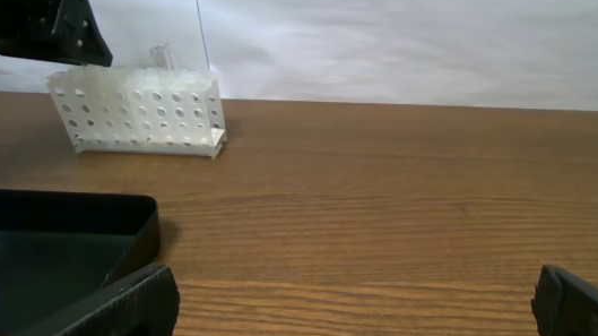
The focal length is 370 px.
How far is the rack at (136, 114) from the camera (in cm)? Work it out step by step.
Actual span ≈ 10.2 cm
Edges: (135, 151), (138, 67)
Span in the image = √((138 − 135)² + (151 − 67)²) = 84 px
Distance from the camera = focal length × actual span ÷ span in the image = 370 × 10.2 ÷ 84 = 44.9 cm
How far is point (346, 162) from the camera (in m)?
0.467
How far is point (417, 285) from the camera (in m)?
0.309
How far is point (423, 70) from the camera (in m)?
0.597
